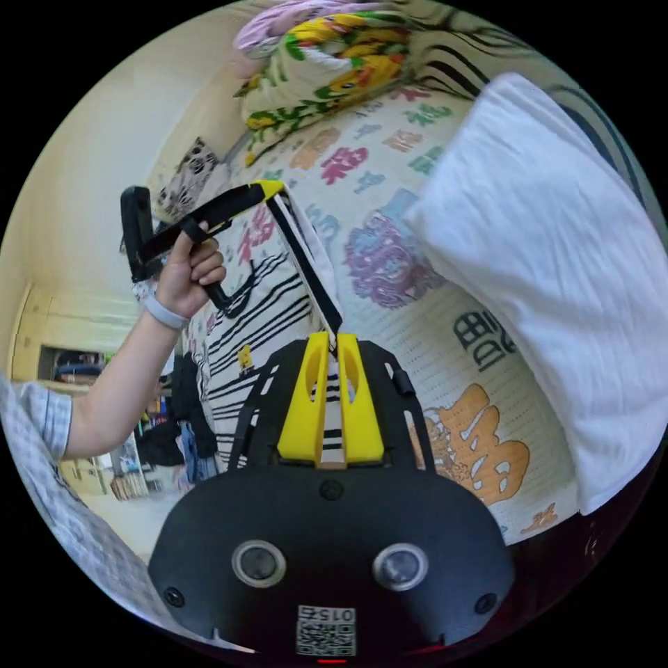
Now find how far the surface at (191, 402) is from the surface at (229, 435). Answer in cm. 30.3cm.
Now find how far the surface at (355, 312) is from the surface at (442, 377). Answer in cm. 15.0cm.
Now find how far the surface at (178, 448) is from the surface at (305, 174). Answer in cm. 101.9cm.
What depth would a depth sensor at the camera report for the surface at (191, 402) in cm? 63.6cm.
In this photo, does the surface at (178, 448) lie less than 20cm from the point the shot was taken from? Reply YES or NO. NO.
